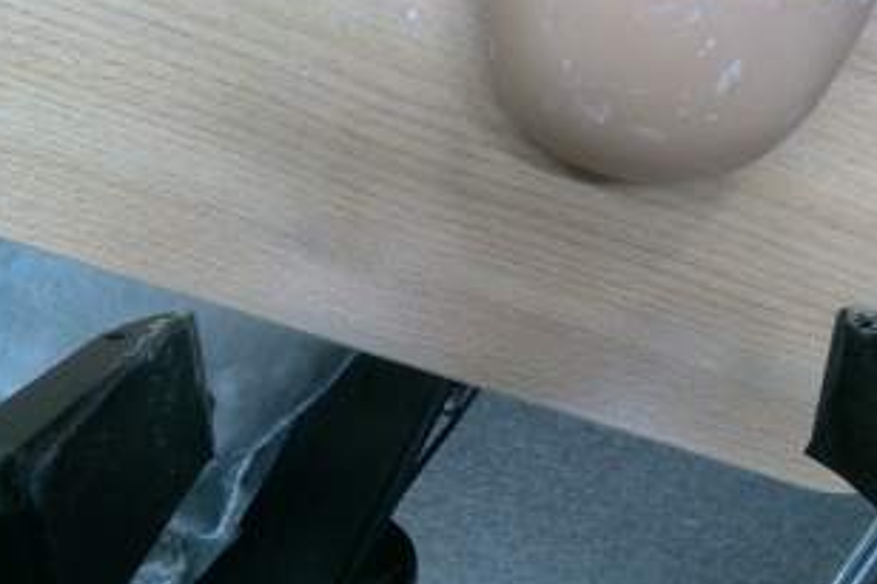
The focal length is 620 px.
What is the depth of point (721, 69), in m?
0.085
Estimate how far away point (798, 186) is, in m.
0.116
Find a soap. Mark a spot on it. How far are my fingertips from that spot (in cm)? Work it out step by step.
Where the fingertips would meet: at (526, 346), depth ≈ 11.2 cm
Soap: at (667, 66), depth ≈ 8.5 cm
Ahead = object depth - fingertip depth = 8.5 - 11.2 = -2.7 cm
Right of the fingertips ≈ 1.7 cm
Down from the fingertips ≈ -4.0 cm
Total distance = √(ahead² + right² + down²) = √((-2.7)² + 1.7² + (-4.0)²) = 5.1 cm
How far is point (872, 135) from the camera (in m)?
0.112
